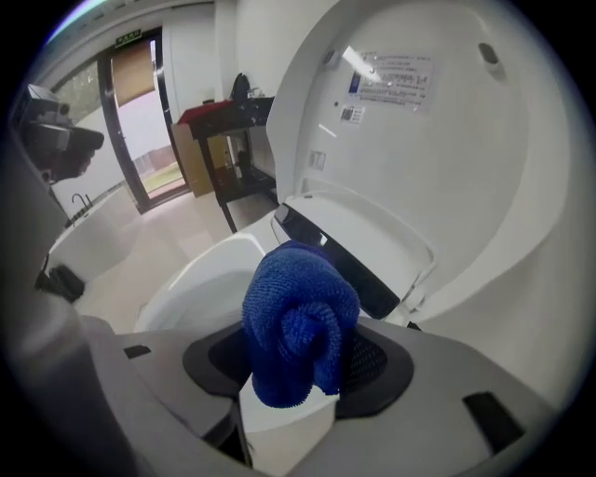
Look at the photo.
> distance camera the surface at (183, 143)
122.6 cm, roughly.
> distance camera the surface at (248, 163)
88.5 cm, roughly.
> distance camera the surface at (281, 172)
33.4 cm, roughly.
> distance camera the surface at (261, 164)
129.9 cm, roughly.
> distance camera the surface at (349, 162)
22.1 cm, roughly.
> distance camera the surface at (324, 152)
25.6 cm, roughly.
